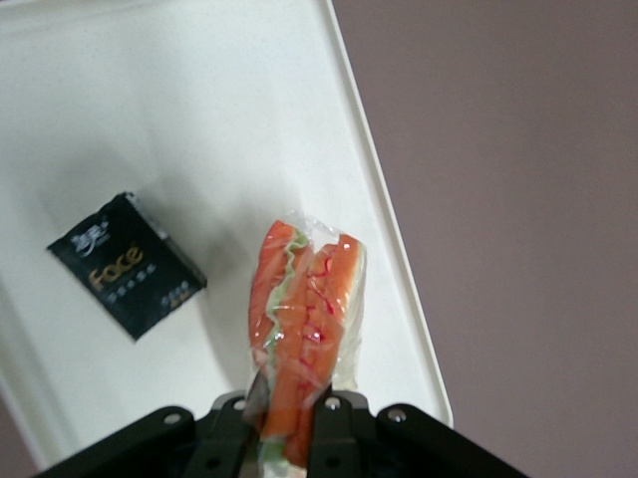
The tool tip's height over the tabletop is 115 mm.
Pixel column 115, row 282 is 28 mm above the tabletop.
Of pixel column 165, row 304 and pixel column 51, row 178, pixel column 51, row 178 is lower.
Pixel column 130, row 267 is 28 mm above the tabletop.
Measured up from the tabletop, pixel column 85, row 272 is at 28 mm.
